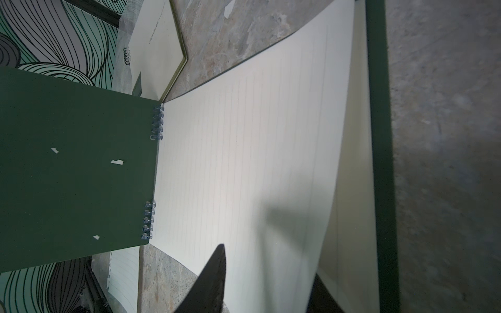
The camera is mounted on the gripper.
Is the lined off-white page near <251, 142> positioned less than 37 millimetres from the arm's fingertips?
No
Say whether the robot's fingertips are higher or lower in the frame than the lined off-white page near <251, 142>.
Lower
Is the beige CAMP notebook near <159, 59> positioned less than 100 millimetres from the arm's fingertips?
No
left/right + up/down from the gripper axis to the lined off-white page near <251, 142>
Left by 3 millimetres / up by 35 millimetres
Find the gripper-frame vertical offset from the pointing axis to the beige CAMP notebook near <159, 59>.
Up by 90 millimetres
